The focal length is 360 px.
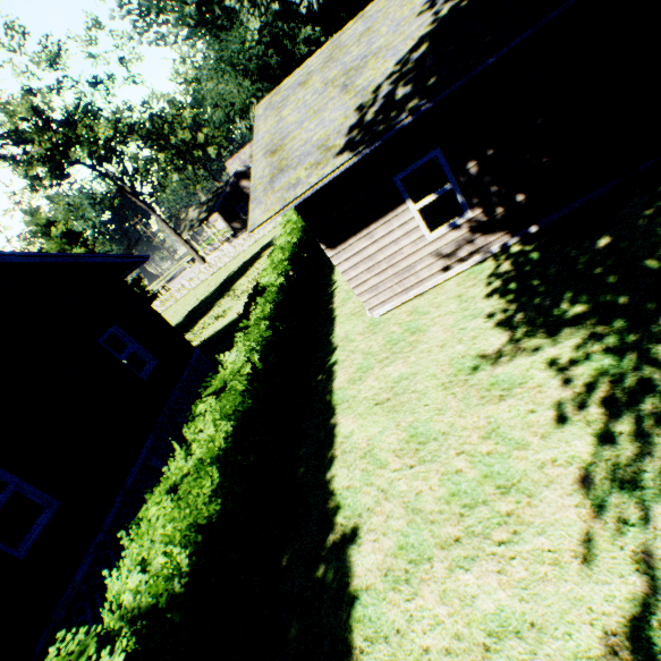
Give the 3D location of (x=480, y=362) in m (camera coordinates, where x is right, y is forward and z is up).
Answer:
(2.47, 5.89, -0.53)

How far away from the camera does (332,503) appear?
5.56 metres

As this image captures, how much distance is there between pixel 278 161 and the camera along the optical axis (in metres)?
7.92

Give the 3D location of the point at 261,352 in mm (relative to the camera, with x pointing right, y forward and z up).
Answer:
(-1563, 8300, -495)

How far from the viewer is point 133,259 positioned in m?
12.4

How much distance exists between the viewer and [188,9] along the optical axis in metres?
18.3

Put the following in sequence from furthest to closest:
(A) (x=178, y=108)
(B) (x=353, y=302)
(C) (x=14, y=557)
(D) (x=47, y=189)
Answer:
1. (A) (x=178, y=108)
2. (D) (x=47, y=189)
3. (B) (x=353, y=302)
4. (C) (x=14, y=557)

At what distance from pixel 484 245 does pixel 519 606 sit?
6685mm

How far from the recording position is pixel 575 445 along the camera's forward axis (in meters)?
4.03

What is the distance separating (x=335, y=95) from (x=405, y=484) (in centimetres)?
791

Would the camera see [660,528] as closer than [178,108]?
Yes

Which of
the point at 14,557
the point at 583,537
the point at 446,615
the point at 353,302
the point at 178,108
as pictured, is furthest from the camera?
the point at 178,108

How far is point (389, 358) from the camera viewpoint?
754 centimetres

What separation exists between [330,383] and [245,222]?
4077 centimetres

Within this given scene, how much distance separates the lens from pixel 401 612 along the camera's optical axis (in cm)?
386

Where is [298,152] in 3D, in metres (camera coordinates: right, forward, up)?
(-0.64, 7.50, 3.66)

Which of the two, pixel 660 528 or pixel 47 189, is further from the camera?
pixel 47 189

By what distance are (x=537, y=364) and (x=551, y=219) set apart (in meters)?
3.99

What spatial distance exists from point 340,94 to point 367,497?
790cm

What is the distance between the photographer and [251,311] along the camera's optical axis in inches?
405

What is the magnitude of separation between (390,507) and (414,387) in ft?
7.11

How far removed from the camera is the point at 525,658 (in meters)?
3.02

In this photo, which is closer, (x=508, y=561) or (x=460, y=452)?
(x=508, y=561)
